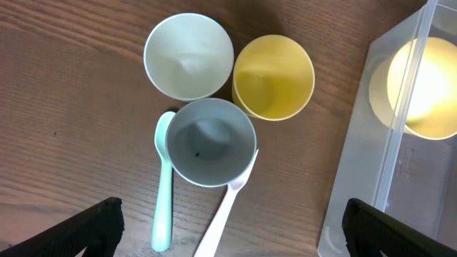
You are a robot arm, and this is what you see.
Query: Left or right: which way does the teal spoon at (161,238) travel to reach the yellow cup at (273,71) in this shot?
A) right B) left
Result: A
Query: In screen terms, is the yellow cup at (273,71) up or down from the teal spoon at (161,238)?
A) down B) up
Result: B
